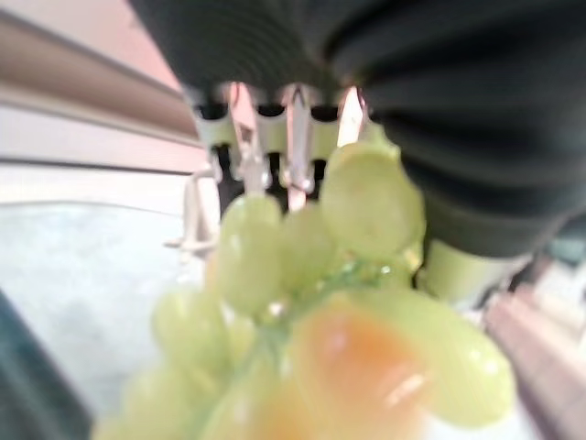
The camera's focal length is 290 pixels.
Point (417,288) — depth?
A) 79 cm
B) 38 cm
C) 18 cm
D) 9 cm
Answer:
D
Which object has the greater depth, point (483,238) or point (206,127)?
A) point (483,238)
B) point (206,127)
Answer:
B
I'm trying to figure out how much farther back point (303,172) is than point (421,321). Any idea?
A) 7 cm
B) 15 cm
Answer:
A
In this picture, how far from the camera is point (456,316)?
A) 7 cm
B) 14 cm
C) 4 cm
Answer:
A
How far is point (287,306) from where the picture was taken?
A) 9 cm
B) 17 cm
Answer:
A
Could you tell me how far apart point (287,306) and point (456,316) really are?
A) 5 cm
B) 2 cm
Answer:
A
